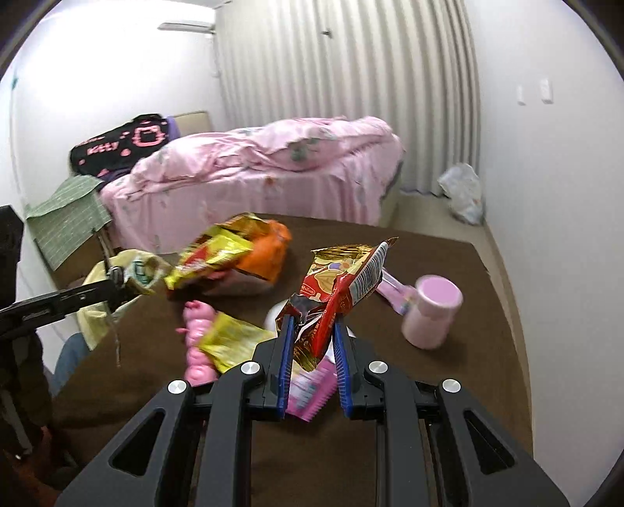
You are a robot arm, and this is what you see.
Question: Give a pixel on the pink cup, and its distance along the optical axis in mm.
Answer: (429, 312), 215 mm

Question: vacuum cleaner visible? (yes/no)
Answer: no

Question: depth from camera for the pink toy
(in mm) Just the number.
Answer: 209

